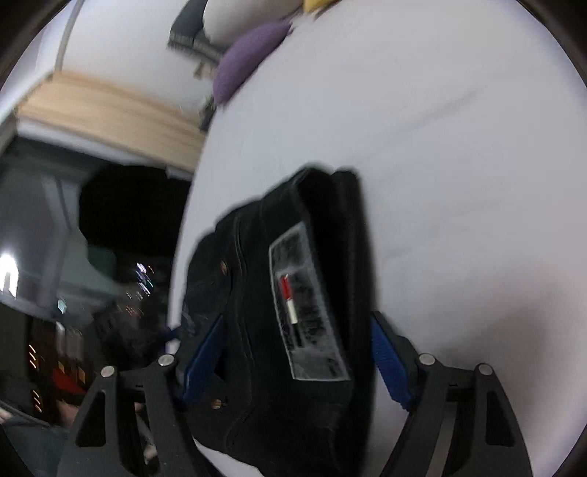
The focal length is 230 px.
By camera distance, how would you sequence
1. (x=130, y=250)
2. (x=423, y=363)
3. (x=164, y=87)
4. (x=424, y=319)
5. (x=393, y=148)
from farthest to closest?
(x=164, y=87)
(x=130, y=250)
(x=393, y=148)
(x=424, y=319)
(x=423, y=363)

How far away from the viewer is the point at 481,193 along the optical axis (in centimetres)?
9.1

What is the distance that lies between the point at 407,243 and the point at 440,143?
2.94 inches

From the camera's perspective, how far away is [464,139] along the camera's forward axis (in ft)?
0.335

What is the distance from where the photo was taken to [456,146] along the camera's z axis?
0.106 m

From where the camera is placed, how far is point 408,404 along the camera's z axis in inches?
2.46

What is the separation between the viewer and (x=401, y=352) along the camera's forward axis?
82 millimetres

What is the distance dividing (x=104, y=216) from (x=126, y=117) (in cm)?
106.5

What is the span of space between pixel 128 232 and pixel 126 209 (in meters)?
0.129

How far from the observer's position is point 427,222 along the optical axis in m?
0.114

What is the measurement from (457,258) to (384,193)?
0.222ft

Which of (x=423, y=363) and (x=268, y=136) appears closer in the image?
(x=423, y=363)

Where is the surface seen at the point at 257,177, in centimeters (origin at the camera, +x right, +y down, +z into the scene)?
(-5.0, -10.4, 30.5)

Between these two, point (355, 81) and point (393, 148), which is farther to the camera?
point (355, 81)

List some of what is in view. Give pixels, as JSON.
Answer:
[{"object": "beige curtain", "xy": [109, 109]}]

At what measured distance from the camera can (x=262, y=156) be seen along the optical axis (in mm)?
318

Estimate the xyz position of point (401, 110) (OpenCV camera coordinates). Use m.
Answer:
(0.090, -0.119, 0.147)

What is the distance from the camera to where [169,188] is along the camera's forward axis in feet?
3.951
